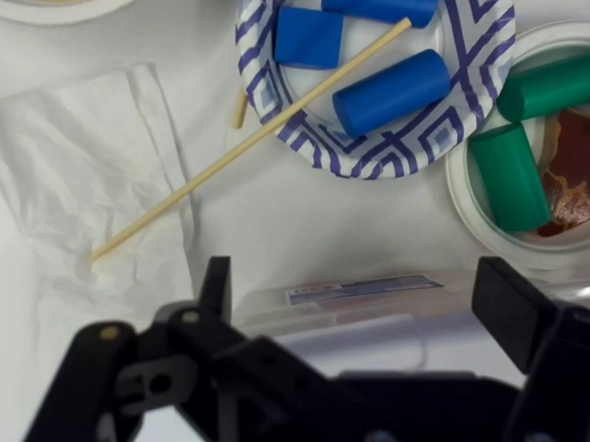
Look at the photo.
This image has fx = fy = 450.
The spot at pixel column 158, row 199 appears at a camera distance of 10.5in.
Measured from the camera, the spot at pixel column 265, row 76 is 9.3in away.
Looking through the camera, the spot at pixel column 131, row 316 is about 10.5in away.
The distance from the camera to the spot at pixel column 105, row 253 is 10.3in.
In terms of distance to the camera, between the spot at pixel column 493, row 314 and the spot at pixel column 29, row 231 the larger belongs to the spot at pixel column 29, row 231.
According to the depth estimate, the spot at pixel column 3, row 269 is 10.6in from the camera.
